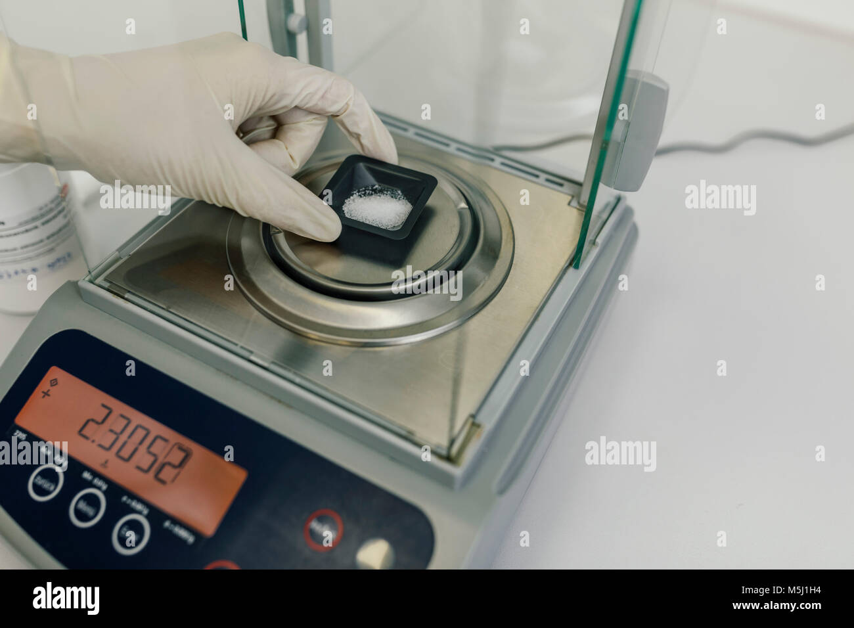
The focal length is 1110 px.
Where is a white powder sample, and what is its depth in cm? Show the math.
Location: (378, 207)
Opposite edges: (344, 202), (410, 210)
Size in the image = sqrt((410 - 344)**2 + (210 - 202)**2) = 66 px
True size ~ 3.2 cm
Depth = focal length * true size / size in the image = 1110 * 3.2 / 66 = 53.8 cm
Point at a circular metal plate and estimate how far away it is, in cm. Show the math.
Location: (381, 266)
Opposite edges: (240, 286), (512, 247)
Size in the image = sqrt((512 - 240)**2 + (286 - 247)**2) = 275 px
True size ~ 12.5 cm
Depth = focal length * true size / size in the image = 1110 * 12.5 / 275 = 50.5 cm
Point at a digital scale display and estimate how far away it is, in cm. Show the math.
Location: (134, 450)
Opposite edges: (33, 392), (230, 505)
Size in the image = sqrt((230 - 33)**2 + (505 - 392)**2) = 227 px
True size ~ 9.5 cm
Depth = focal length * true size / size in the image = 1110 * 9.5 / 227 = 46.5 cm
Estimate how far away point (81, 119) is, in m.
0.49
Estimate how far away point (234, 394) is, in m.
0.48
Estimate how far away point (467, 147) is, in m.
0.60
